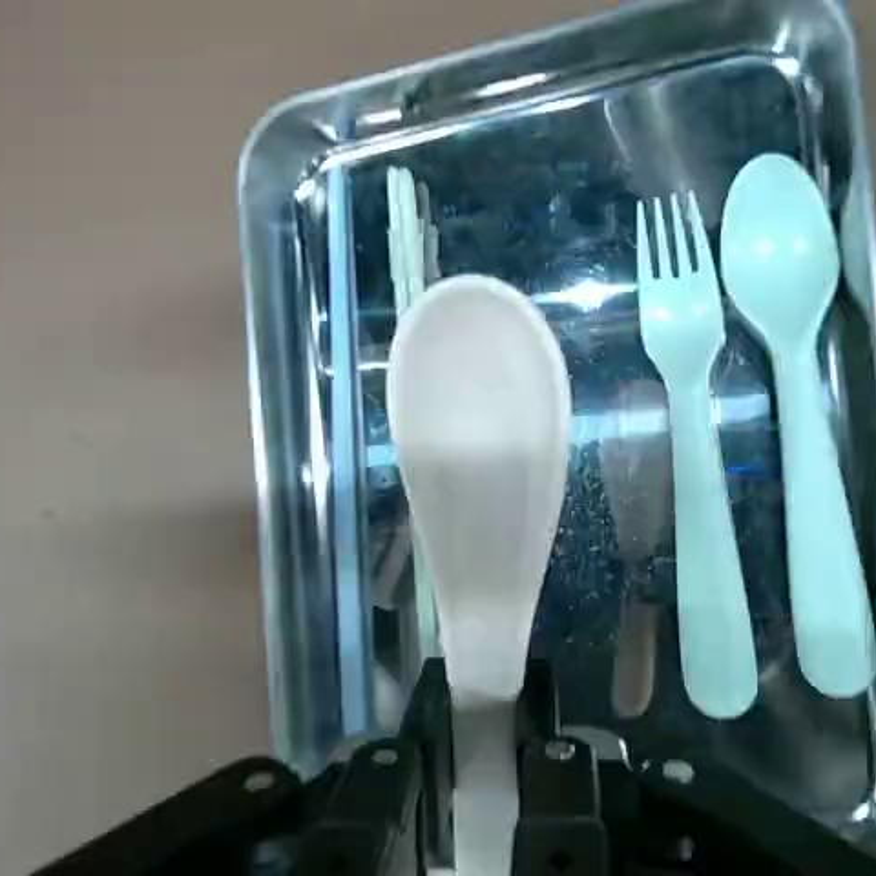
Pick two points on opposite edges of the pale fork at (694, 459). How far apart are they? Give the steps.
Real size ≈ 16.3 cm
Edges: (671, 196), (718, 718)
Apparent size = √((718 − 671)² + (718 − 196)²) = 524 px
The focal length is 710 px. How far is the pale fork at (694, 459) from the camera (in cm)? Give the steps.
Distance from the camera = focal length × real size ÷ apparent size = 710 × 16.3 ÷ 524 = 22.1 cm
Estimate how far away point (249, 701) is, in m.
0.274
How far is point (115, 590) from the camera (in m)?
0.296
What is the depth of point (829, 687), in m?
0.205
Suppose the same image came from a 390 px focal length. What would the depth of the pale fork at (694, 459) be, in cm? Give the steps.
Distance from the camera = focal length × real size ÷ apparent size = 390 × 16.3 ÷ 524 = 12.1 cm
